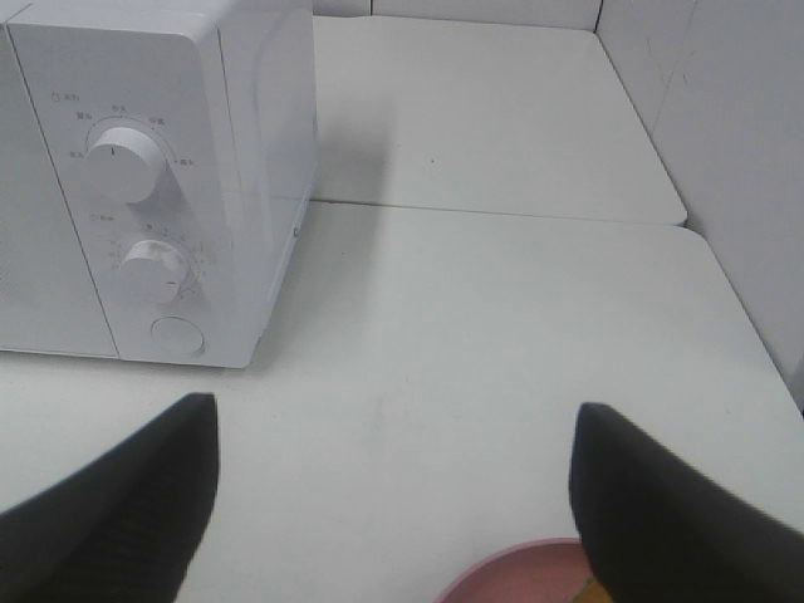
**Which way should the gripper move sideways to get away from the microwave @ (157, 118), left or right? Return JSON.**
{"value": "right"}

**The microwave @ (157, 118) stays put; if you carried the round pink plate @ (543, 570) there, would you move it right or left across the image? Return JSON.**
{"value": "left"}

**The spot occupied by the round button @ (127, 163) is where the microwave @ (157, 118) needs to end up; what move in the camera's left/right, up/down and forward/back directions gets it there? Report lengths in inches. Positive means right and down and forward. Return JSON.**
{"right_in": -0.6, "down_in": 0.9, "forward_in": 0.0}

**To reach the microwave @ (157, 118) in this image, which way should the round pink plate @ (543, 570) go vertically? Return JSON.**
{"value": "up"}

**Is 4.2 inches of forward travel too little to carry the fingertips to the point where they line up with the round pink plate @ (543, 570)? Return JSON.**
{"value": true}

